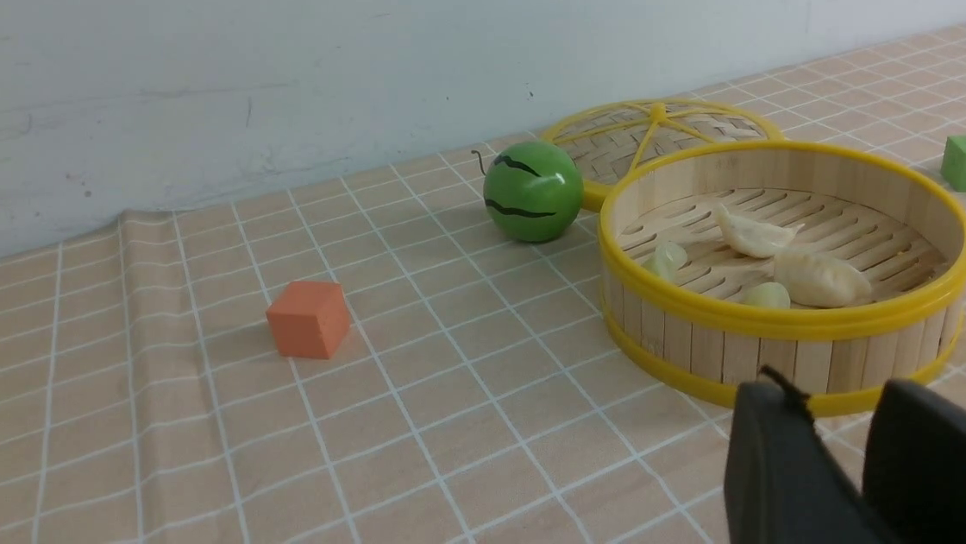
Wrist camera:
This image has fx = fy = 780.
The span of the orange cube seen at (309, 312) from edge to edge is 52 millimetres.
